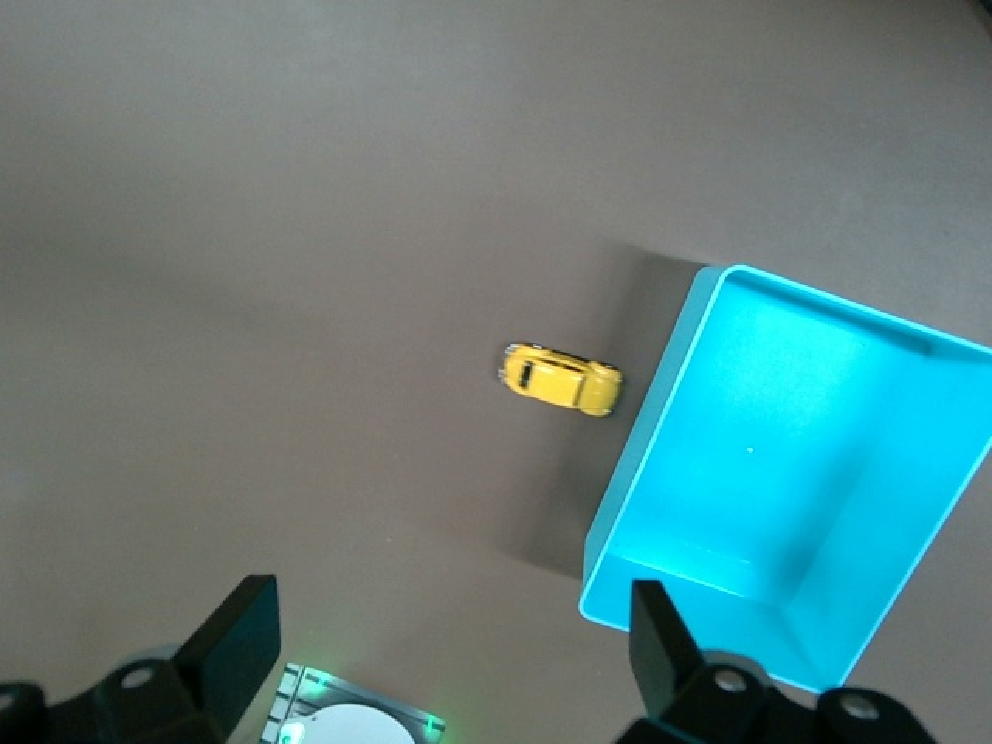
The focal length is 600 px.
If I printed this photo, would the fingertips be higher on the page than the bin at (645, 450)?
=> No.
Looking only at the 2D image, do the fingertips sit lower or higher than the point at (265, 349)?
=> The fingertips are lower in the 2D image.
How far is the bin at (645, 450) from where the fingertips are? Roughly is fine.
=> 12 inches in a straight line.
